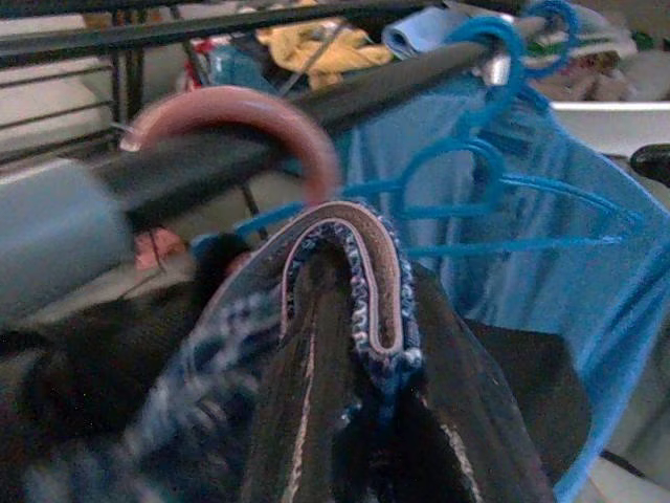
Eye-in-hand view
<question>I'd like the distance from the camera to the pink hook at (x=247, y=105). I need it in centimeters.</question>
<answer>11.5 centimeters</answer>
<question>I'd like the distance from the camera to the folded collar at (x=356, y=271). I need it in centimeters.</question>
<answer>7.2 centimeters</answer>
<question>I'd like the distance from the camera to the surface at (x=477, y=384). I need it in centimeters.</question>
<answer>6.2 centimeters</answer>
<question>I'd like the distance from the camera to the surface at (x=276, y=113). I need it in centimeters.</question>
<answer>11.7 centimeters</answer>
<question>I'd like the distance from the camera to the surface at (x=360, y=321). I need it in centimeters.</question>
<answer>6.4 centimeters</answer>
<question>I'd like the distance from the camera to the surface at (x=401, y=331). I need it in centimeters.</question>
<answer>6.2 centimeters</answer>
